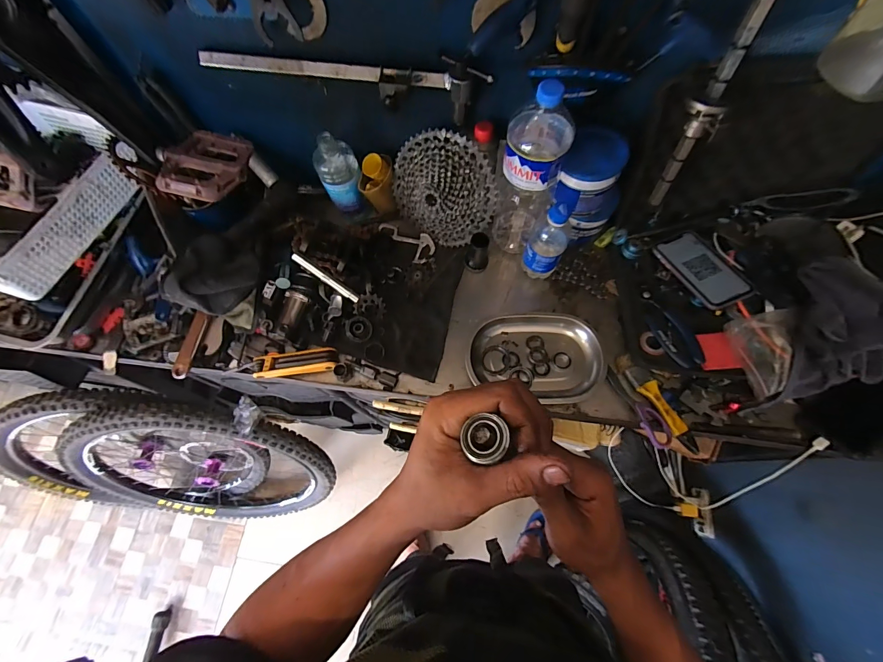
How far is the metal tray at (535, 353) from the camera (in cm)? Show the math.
Edge pixels: (467, 360), (604, 360)
Real size parallel to the image plane ≈ 22.6 cm
Size in pixels = 604 - 467 = 137 px
Focal length ≈ 370 px
Depth = focal length × real size / size in pixels = 370 × 22.6 / 137 = 61.0 cm
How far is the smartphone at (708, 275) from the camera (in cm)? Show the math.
Edge pixels: (672, 240), (735, 302)
Real size parallel to the image plane ≈ 14.8 cm
Size in pixels = √((735 - 672)² + (302 - 240)²) = 88 px
Depth = focal length × real size / size in pixels = 370 × 14.8 / 88 = 62.2 cm
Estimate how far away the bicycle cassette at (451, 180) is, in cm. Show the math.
Edge pixels: (445, 128), (446, 247)
Real size parallel to the image plane ≈ 20.4 cm
Size in pixels = √((446 - 445)² + (247 - 128)²) = 119 px
Depth = focal length × real size / size in pixels = 370 × 20.4 / 119 = 63.4 cm
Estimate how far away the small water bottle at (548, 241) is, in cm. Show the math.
Edge pixels: (567, 206), (530, 277)
Real size parallel to the image plane ≈ 13.2 cm
Size in pixels = √((567 - 530)² + (277 - 206)²) = 80 px
Depth = focal length × real size / size in pixels = 370 × 13.2 / 80 = 61.0 cm
